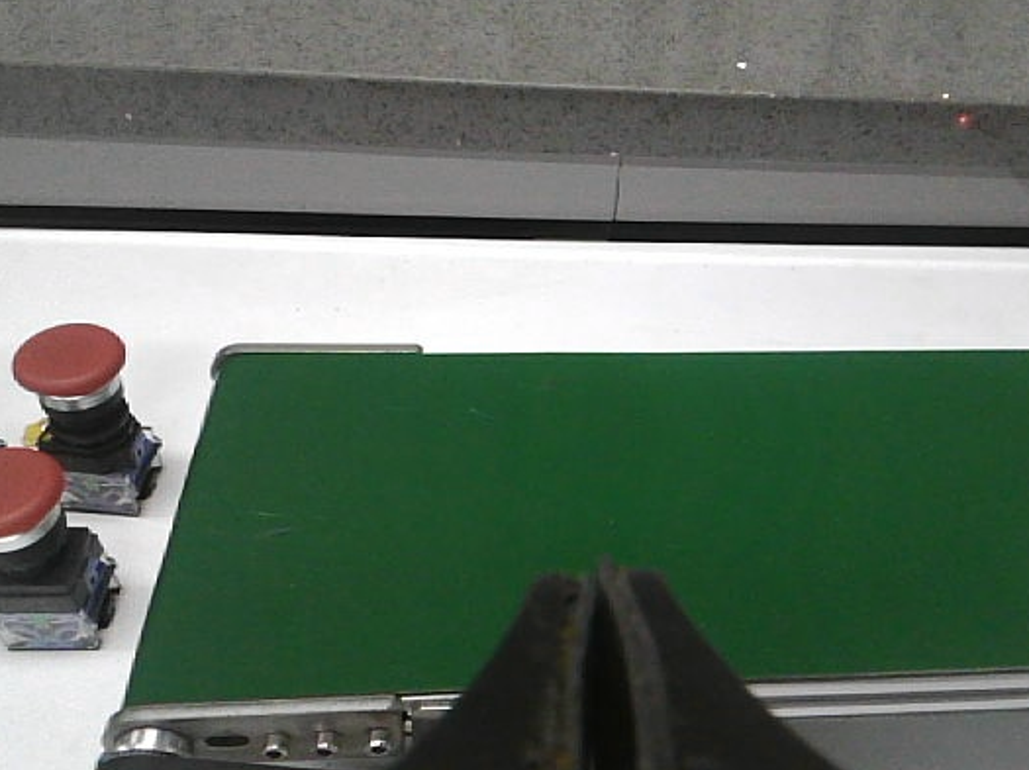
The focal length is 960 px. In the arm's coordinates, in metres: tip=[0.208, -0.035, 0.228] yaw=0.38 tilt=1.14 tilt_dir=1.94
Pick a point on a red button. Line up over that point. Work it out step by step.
Red button: at (67, 359)
Going straight down, the gripper lands: below the picture
Error right in the picture: about -0.181 m
Error up in the picture: about 0.209 m
Picture right, in the arm's axes = (cos(yaw), sin(yaw)) = (cos(0.38), sin(0.38)) = (0.929, 0.371)
Picture up, in the arm's axes = (-sin(yaw), cos(yaw)) = (-0.371, 0.929)
Move = error right * picture right + error up * picture up = -0.181 * (0.929, 0.371) + 0.209 * (-0.371, 0.929) = (-0.246, 0.127) m
Goal = tip + move = (0.208, -0.035) + (-0.246, 0.127) = (-0.038, 0.092) m
Distance to move = sqrt((-0.246)^2 + 0.127^2) = 0.277 m
Already lined up (within 0.02 m)? 0.277 >= 0.02, so no
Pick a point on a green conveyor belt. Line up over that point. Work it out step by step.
Green conveyor belt: at (961, 508)
Going straight down, the gripper lands: below the picture
Error right in the picture: about 0.146 m
Error up in the picture: about 0.166 m
Picture right, in the arm's axes = (cos(yaw), sin(yaw)) = (cos(0.38), sin(0.38)) = (0.929, 0.371)
Picture up, in the arm's axes = (-sin(yaw), cos(yaw)) = (-0.371, 0.929)
Move = error right * picture right + error up * picture up = 0.146 * (0.929, 0.371) + 0.166 * (-0.371, 0.929) = (0.074, 0.208) m
Goal = tip + move = (0.208, -0.035) + (0.074, 0.208) = (0.282, 0.173) m
Distance to move = sqrt(0.074^2 + 0.208^2) = 0.221 m
Already lined up (within 0.02 m)? 0.221 >= 0.02, so no
